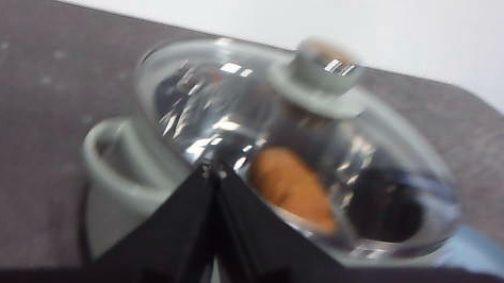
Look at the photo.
<question>I need to center on the potato located at (x=291, y=187). Shift left or right? Reply in plain English.</question>
<answer>Confirmed: right.</answer>
<question>how far forward must the claw go to be level with the potato located at (x=291, y=187)
[cm] Reply in plain English.</question>
<answer>About 16.9 centimetres, forward only.</answer>
<question>The potato located at (x=291, y=187) relative to the end effector axis, up/down, as seen from the wrist camera, in cm? Reply in plain English.</question>
<answer>Move 11.6 centimetres down.</answer>
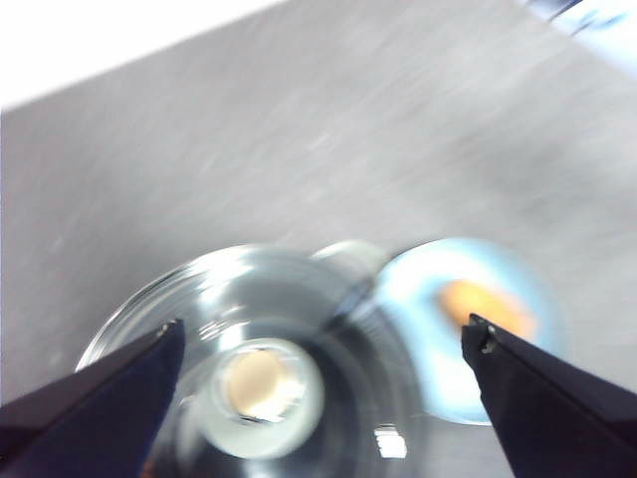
<question>I need to center on the lid located at (x=250, y=310). Shift left or right? Reply in plain English.</question>
<answer>Confirmed: left.</answer>
<question>how far forward must the claw go to be level with the plate located at (x=418, y=300)
[cm] Reply in plain English.</question>
<answer>About 34.7 centimetres, forward only.</answer>
